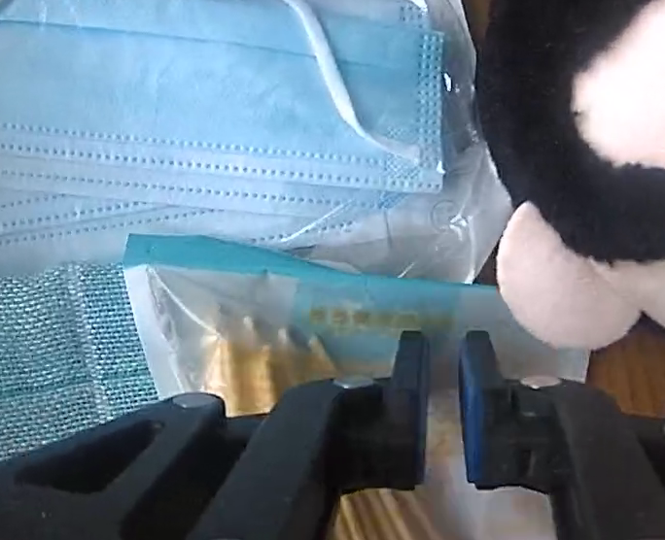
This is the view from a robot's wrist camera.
the spot at pixel (x=503, y=459) camera depth: 9.6 centimeters
the spot at pixel (x=55, y=469) camera range: 7.8 centimeters
distance camera to the spot at pixel (x=489, y=383): 10.9 centimeters
